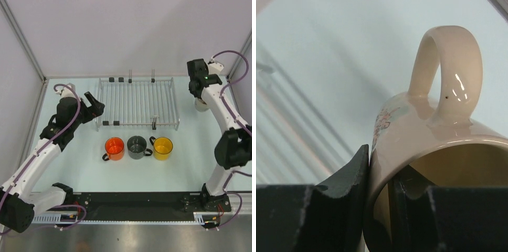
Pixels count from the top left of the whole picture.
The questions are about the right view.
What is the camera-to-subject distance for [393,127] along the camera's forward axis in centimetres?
12.3

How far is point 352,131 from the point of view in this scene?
342 millimetres

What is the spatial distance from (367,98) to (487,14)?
0.233 meters

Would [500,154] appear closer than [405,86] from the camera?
Yes

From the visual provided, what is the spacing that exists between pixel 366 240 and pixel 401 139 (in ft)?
0.165

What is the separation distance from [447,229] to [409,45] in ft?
1.109

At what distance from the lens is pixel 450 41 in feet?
0.309

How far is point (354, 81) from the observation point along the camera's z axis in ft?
1.112

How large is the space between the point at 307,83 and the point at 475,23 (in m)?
0.290

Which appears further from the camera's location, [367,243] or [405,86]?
[405,86]

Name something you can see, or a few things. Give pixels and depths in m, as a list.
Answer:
- cream cup (435, 116): 0.104 m

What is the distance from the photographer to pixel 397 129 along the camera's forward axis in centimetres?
11.8

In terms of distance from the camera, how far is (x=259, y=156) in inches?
13.90

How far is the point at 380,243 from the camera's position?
0.099 m

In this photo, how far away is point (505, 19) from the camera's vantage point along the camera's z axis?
0.325 m

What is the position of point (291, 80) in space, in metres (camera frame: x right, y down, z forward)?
(-0.153, -0.078, 0.344)

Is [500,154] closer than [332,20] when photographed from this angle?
Yes

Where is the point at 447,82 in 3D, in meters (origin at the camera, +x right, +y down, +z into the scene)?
(0.029, -0.019, 0.092)
